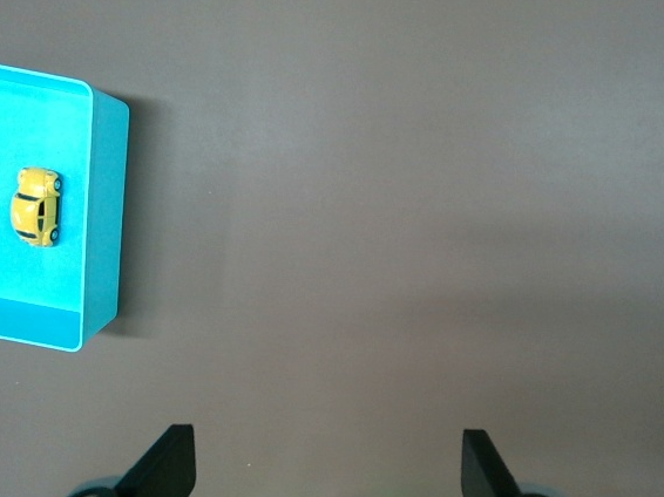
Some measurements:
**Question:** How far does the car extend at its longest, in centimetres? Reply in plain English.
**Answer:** It's about 10.2 centimeters long.

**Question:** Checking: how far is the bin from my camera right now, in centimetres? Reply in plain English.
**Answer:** 56.0 centimeters, roughly.

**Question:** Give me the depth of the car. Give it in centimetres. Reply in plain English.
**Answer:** Around 58.6 centimeters.

